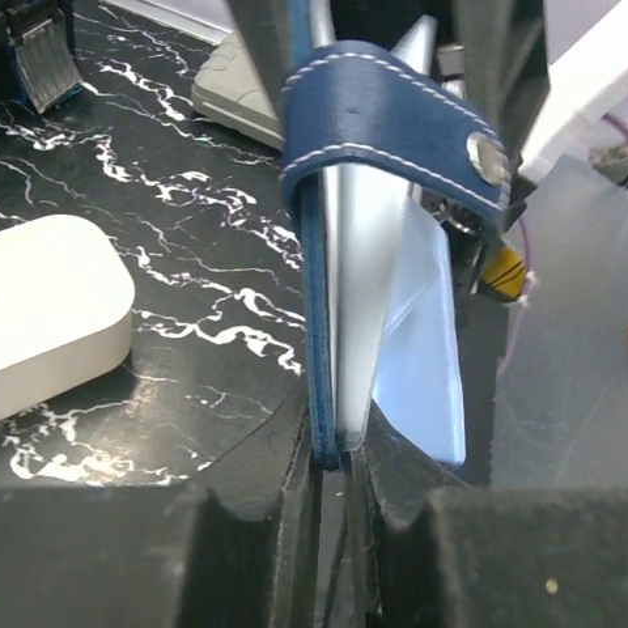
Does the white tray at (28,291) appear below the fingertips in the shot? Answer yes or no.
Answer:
No.
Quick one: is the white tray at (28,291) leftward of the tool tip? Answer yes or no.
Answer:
yes
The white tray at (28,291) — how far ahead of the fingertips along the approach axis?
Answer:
Approx. 23 centimetres.
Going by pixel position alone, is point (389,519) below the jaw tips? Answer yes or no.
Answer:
Yes.
